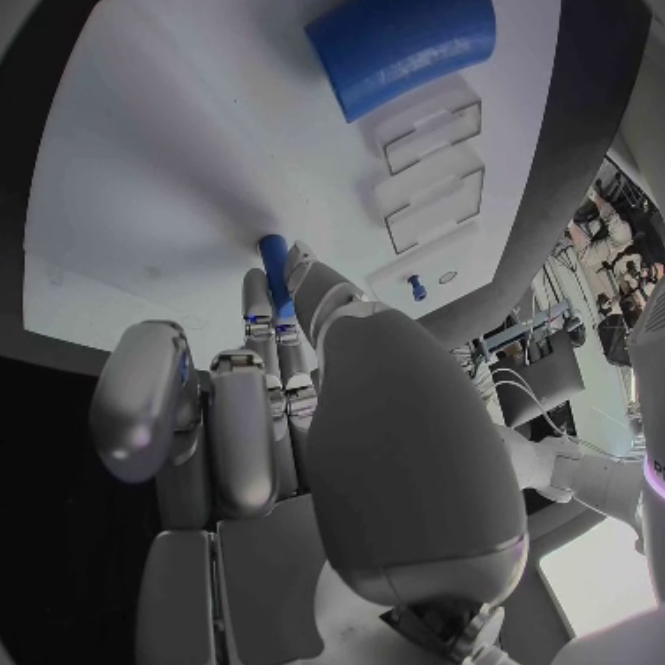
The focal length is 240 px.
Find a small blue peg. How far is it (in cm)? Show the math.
Position in the image: (274, 258)
Edge pixels: (271, 235), (281, 320)
Span in pixels = √((281 - 271)² + (320 - 235)²) = 86 px
Real span ≈ 4.6 cm
Depth = focal length · real span / span in pixels = 240 · 4.6 / 86 = 12.8 cm
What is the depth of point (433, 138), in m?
0.096
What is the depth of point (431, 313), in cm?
36.5
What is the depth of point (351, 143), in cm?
10.3
